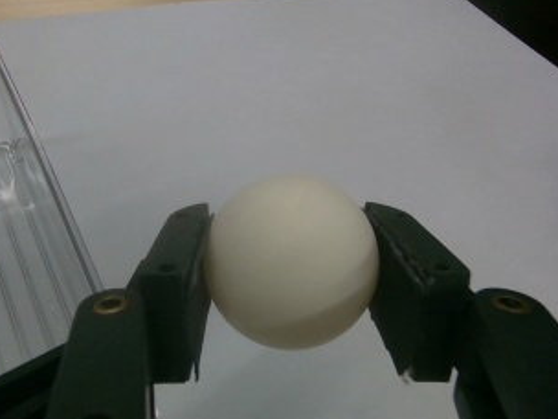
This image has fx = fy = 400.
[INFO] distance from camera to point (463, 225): 0.29 metres
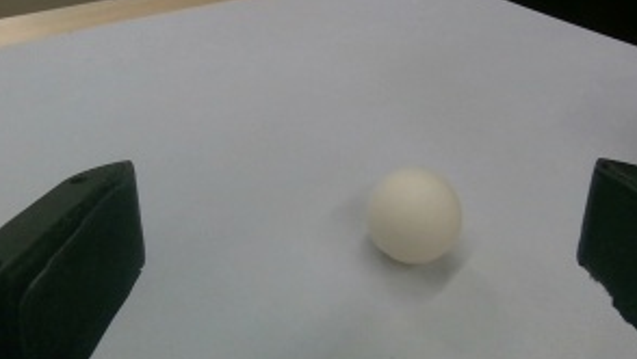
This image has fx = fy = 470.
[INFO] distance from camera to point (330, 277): 0.20 metres
